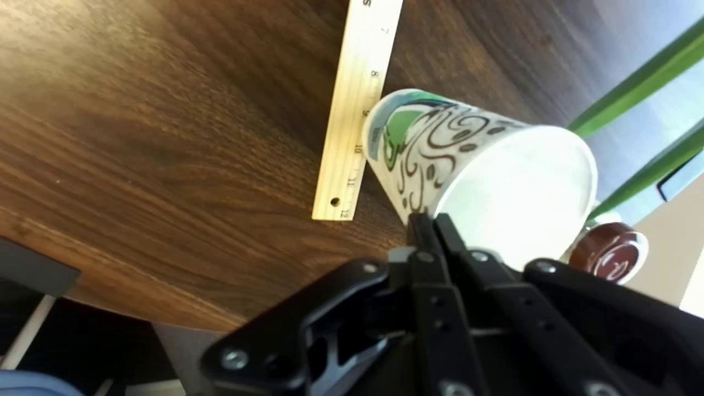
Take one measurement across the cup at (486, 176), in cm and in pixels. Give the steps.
Actual size: about 13.6 cm
Endpoints: (364, 126), (586, 218)
Size in pixels = sqrt((586 - 364)^2 + (218 - 126)^2) = 240 px
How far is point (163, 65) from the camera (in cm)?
22.3
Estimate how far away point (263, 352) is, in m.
0.09
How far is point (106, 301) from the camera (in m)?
0.28
